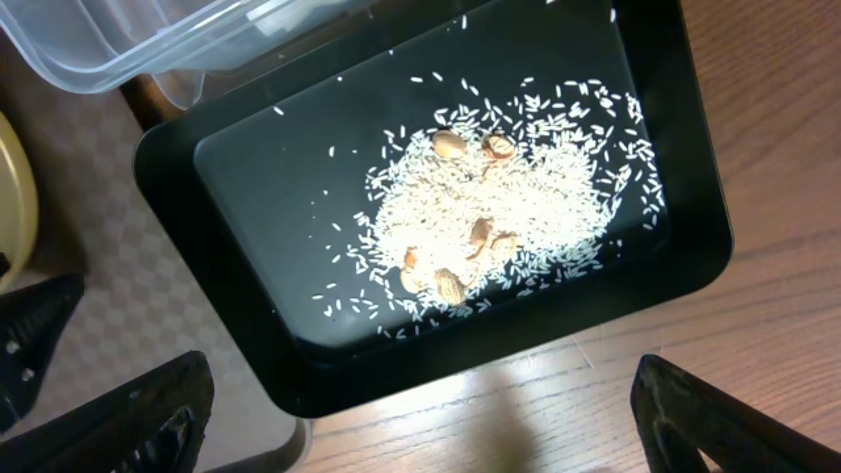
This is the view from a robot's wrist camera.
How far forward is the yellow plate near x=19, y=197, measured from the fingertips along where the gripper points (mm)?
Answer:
163 millimetres
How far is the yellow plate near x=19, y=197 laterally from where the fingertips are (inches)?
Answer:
9.3 inches to the left
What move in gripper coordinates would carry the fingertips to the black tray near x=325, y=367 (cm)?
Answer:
6.3 centimetres to the left, 13.2 centimetres down and 15.5 centimetres forward
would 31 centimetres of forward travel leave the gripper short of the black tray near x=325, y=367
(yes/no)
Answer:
No
